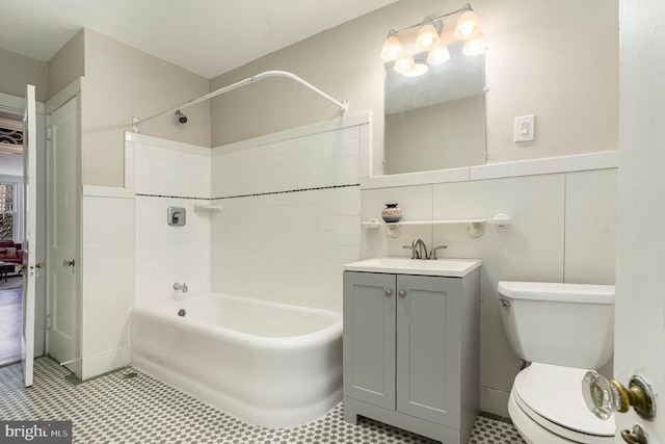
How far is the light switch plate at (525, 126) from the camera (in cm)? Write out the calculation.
Edges: (524, 115), (524, 141)
Physical size ≈ 14.0 cm
Size in the image = 141 − 115 = 26 px
Focal length ≈ 340 px
Distance = focal length × physical size / size in the image = 340 × 14.0 / 26 = 183.1 cm
